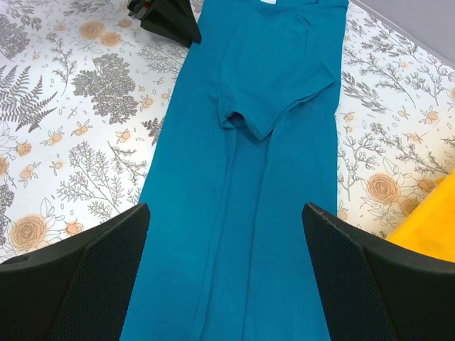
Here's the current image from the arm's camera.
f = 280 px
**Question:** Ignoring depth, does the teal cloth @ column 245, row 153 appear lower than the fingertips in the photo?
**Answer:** No.

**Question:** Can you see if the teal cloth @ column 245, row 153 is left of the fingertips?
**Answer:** No.

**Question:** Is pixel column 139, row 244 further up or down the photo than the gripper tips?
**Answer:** Down.

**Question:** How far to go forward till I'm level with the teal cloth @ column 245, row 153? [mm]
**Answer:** 169 millimetres.

